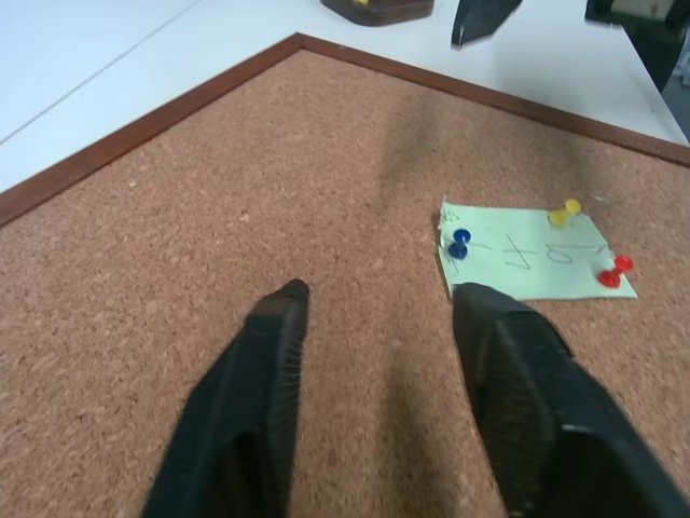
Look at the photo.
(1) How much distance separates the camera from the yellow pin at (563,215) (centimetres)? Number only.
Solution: 18.8
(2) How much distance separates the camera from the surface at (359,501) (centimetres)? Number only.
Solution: 11.3
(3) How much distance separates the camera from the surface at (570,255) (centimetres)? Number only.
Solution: 17.8
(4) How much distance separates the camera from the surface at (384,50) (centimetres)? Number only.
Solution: 33.7
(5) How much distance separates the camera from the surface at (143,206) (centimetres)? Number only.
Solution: 18.6
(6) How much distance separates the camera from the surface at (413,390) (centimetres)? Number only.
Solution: 13.5
